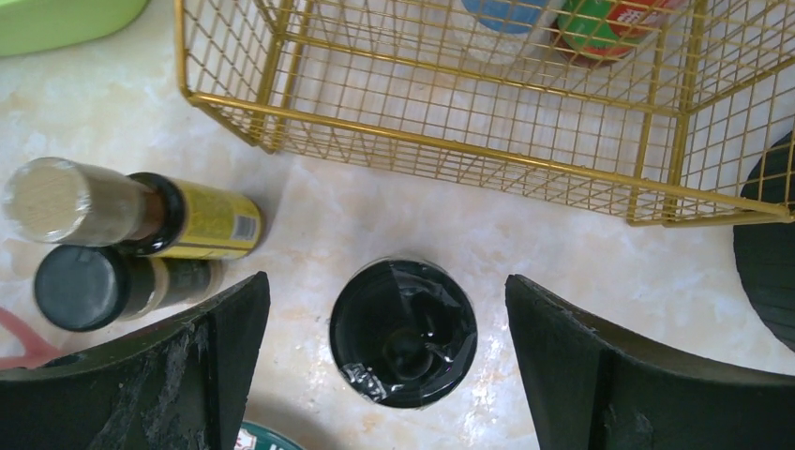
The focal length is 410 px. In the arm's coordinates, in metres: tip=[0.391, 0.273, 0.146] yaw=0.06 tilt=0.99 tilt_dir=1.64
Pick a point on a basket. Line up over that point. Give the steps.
Basket: pixel (373, 83)
Going straight down, the gripper lands at: (388, 282)
Offset right in the image ≈ -0.014 m
Offset up in the image ≈ 0.135 m
Image right, in the arm's axes = (cos(yaw), sin(yaw)) = (cos(0.06), sin(0.06)) = (0.998, 0.060)
Image up, in the arm's axes = (-sin(yaw), cos(yaw)) = (-0.060, 0.998)
Move = offset right × image right + offset up × image up = -0.014 × (0.998, 0.060) + 0.135 × (-0.060, 0.998) = (-0.022, 0.134) m
New position = tip + move = (0.391, 0.273) + (-0.022, 0.134) = (0.369, 0.407) m
Length of the move = √((-0.022)² + 0.134²) = 0.136 m
Already lined up (within 0.02 m)? 0.136 ≥ 0.02, so no
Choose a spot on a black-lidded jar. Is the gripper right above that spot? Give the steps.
Black-lidded jar: pixel (100, 286)
Going straight down, the gripper lands at: (388, 282)
Offset right in the image ≈ -0.124 m
Offset up in the image ≈ -0.003 m
Image right, in the arm's axes = (cos(yaw), sin(yaw)) = (cos(0.06), sin(0.06)) = (0.998, 0.060)
Image up, in the arm's axes = (-sin(yaw), cos(yaw)) = (-0.060, 0.998)
Move = offset right × image right + offset up × image up = -0.124 × (0.998, 0.060) + (-0.003) × (-0.060, 0.998) = (-0.124, -0.010) m
New position = tip + move = (0.391, 0.273) + (-0.124, -0.010) = (0.267, 0.263) m
Length of the move = √((-0.124)² + (-0.010)²) = 0.124 m
Lined up (within 0.02 m)? 0.124 ≥ 0.02, so no
